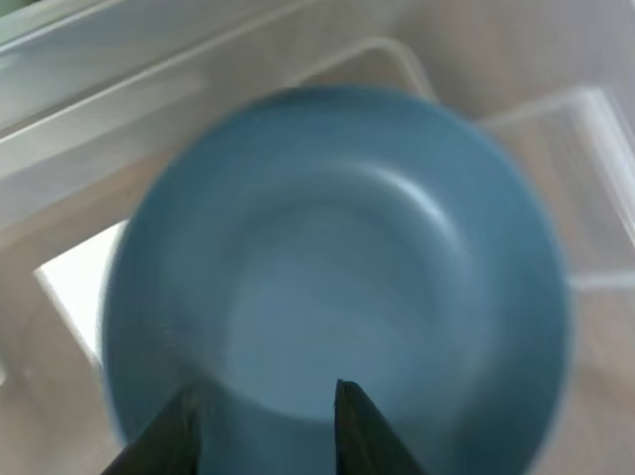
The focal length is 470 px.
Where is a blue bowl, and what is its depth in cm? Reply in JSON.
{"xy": [338, 254], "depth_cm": 23.8}
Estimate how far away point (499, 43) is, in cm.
28.5
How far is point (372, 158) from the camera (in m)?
0.229
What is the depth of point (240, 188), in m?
0.227
